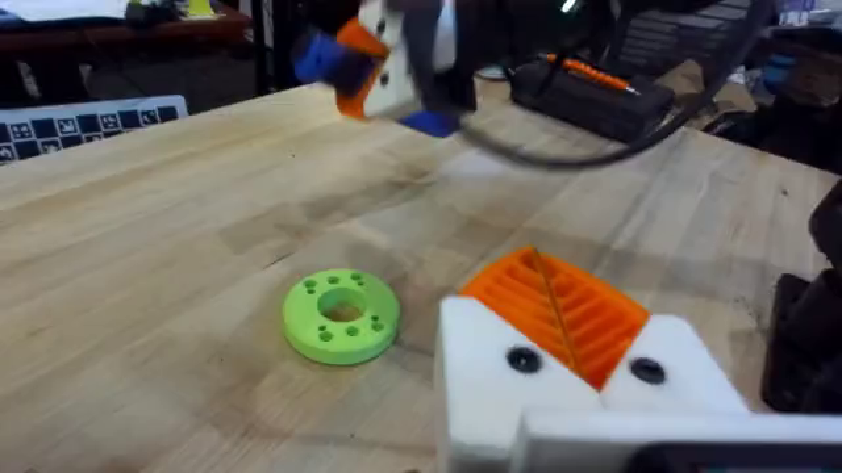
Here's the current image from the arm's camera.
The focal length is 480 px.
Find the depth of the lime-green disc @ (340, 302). The depth is 39 cm.
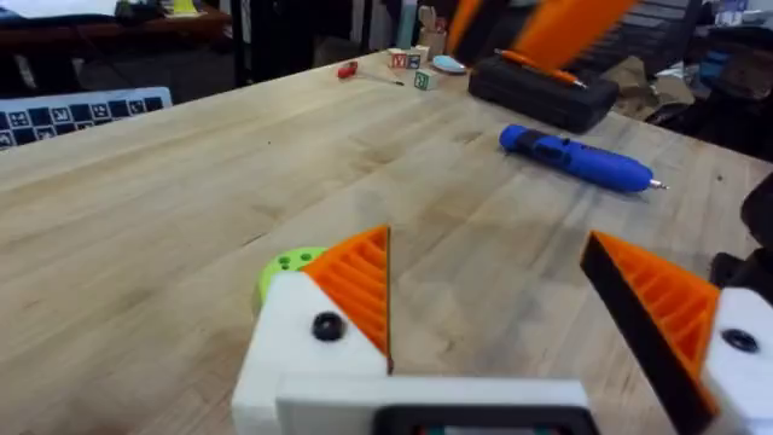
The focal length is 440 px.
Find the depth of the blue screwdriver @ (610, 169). The depth is 58 cm.
